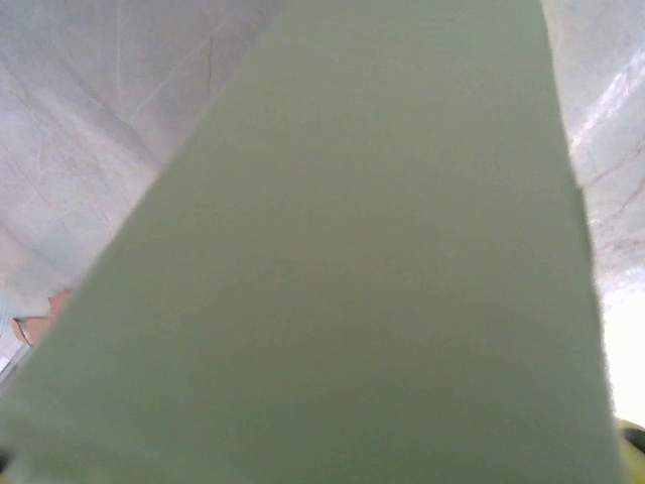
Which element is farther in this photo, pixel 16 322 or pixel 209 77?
pixel 16 322

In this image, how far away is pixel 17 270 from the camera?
30.2cm

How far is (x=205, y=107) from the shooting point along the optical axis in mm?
129

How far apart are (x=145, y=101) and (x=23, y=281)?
0.27 meters

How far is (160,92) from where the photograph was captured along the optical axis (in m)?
0.13

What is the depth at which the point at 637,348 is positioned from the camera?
161 millimetres

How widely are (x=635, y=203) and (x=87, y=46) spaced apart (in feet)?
0.56

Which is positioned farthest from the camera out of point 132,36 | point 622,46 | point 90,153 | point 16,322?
point 16,322

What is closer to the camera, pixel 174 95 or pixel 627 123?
pixel 627 123

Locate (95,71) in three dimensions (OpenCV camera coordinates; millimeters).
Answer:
(-74, -57, 130)

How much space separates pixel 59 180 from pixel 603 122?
214 millimetres

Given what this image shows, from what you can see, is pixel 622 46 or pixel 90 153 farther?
pixel 90 153

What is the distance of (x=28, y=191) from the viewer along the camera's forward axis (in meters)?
0.20

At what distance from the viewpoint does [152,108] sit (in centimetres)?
13.5

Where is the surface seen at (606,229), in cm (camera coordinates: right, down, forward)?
(8.9, -0.4, 12.1)

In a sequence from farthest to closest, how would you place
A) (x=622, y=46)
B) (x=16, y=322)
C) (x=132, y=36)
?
(x=16, y=322) → (x=132, y=36) → (x=622, y=46)

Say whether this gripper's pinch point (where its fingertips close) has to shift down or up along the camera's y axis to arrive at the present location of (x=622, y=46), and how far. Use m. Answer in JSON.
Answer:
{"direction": "up", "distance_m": 0.077}

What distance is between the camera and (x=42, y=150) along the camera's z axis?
173 mm

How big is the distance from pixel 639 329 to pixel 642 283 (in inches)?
1.18

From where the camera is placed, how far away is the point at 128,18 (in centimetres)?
11.2

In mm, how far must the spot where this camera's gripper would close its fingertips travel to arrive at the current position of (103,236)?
179

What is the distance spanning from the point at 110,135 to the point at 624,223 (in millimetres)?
179

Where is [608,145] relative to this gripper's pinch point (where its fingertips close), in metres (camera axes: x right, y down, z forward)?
(0.073, -0.060, 0.008)

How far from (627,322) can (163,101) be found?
0.19 m

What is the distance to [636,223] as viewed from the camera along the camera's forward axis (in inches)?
4.58

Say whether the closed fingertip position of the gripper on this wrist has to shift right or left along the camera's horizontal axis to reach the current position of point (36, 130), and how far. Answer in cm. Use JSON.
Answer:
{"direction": "left", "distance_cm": 11.8}

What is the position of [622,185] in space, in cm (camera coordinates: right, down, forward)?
(8.4, -1.6, 10.8)
